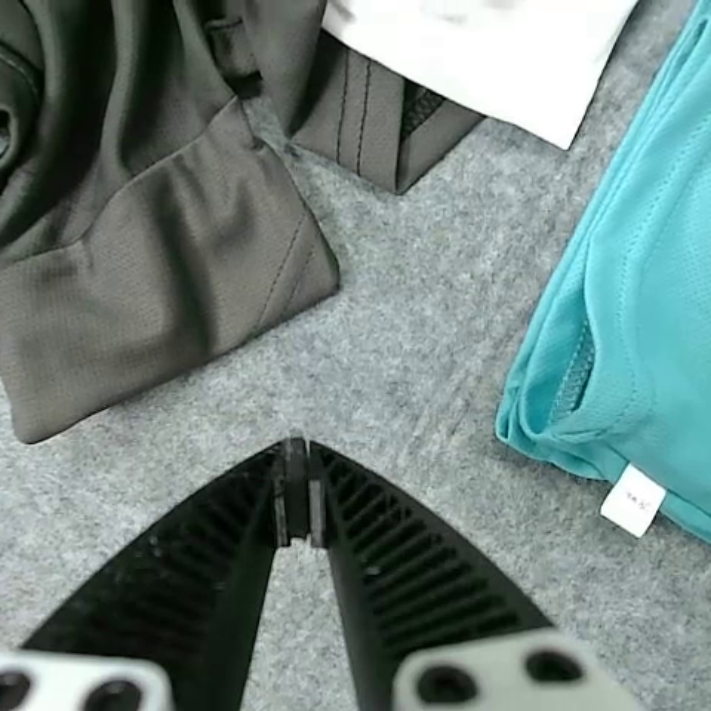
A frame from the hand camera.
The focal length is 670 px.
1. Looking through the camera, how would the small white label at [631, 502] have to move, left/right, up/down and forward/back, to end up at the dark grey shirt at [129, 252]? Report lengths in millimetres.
left by 138 millimeters; up by 69 millimeters; back by 10 millimeters
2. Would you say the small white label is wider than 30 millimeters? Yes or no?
no
